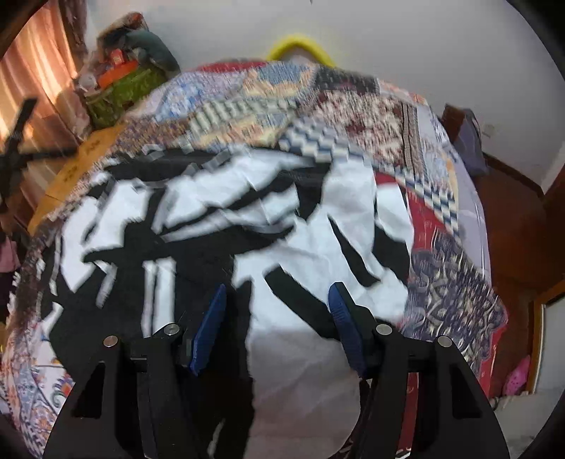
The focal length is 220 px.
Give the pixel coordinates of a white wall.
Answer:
(406, 42)

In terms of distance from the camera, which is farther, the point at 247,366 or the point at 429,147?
the point at 429,147

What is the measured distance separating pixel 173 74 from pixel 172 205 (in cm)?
167.2

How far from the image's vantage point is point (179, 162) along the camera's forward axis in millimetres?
199

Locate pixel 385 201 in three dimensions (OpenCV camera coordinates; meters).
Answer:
(0.080, -0.024, 0.143)

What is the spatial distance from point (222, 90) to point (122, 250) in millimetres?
451

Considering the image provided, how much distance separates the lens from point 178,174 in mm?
186

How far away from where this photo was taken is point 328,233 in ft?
0.435

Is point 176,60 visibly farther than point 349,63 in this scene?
Yes

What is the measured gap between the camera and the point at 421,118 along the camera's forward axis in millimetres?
321

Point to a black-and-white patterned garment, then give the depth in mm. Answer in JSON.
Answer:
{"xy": [219, 226], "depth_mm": 150}

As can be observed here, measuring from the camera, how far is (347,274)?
4.57 inches

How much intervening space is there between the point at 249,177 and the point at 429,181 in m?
0.255

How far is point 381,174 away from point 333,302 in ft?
0.397

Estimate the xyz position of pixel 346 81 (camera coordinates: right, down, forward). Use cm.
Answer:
(15.7, -33.9, 37.8)

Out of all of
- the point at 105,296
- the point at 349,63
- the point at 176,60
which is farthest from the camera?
the point at 176,60

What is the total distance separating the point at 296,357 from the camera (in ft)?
0.328

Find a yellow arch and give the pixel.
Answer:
(300, 46)

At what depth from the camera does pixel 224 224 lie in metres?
0.150

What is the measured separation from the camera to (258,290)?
0.121 meters
